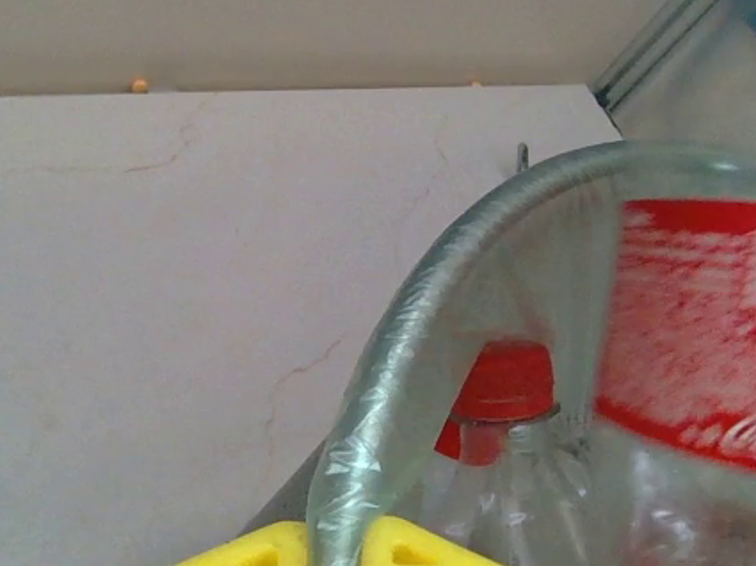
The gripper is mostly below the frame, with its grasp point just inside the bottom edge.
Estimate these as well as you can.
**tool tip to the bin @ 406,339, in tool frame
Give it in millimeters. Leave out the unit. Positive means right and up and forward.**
(11, 18, 27)

